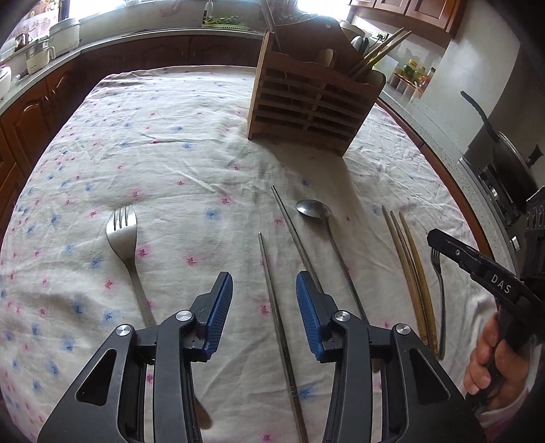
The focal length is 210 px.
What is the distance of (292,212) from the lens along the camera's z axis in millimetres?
198

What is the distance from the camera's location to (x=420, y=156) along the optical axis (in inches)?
15.41

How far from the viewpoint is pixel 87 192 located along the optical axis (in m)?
0.156

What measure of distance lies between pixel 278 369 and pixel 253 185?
163 millimetres

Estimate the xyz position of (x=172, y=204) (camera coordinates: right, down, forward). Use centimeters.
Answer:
(-7.8, -1.6, 17.2)

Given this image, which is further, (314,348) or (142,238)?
(142,238)

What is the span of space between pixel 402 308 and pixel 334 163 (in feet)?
0.651

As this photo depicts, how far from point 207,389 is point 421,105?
1.139 meters

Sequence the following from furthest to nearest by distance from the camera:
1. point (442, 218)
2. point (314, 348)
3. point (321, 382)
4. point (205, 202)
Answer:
point (442, 218) → point (205, 202) → point (321, 382) → point (314, 348)

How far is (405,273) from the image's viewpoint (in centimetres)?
18.9

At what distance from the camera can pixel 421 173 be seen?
341mm

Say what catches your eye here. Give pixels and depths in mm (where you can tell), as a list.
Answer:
- white flowered cloth (170, 164): 198 mm
- wooden utensil holder (313, 99): 207 mm
- fork (126, 245): 132 mm
- pan (504, 157)
- spoon (315, 210): 202 mm

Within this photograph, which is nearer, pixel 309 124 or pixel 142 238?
pixel 142 238

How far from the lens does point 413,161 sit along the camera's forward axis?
36.2 centimetres

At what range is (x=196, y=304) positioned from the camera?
8.8 centimetres

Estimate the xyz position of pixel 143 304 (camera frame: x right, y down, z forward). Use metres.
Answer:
(-0.083, 0.057, 0.122)

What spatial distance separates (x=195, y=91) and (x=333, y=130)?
0.800ft

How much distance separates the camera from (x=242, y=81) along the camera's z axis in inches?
14.52
